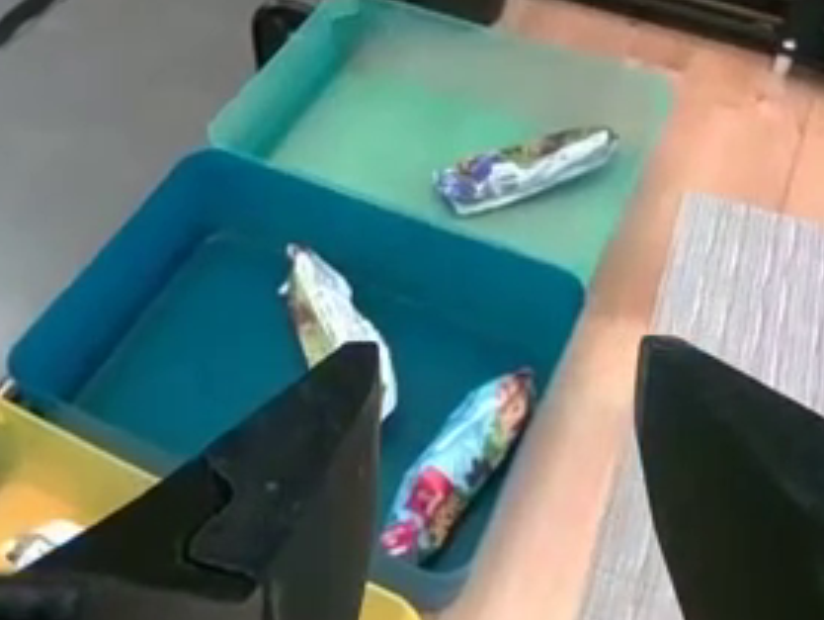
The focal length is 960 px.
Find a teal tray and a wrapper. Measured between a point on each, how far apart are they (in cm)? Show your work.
Teal tray: pixel (398, 90), depth ≈ 72.6 cm
Wrapper: pixel (490, 179), depth ≈ 63.9 cm
Gap in the image plane ≈ 9.3 cm
Depth gap = 72.6 - 63.9 = 8.7 cm
Straight-line distance = √(gap in the image plane² + depth gap²) = √(9.3² + 8.7²) = 12.7 cm
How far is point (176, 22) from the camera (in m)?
2.264
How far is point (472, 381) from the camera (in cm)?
54.9
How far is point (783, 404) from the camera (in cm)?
8.6
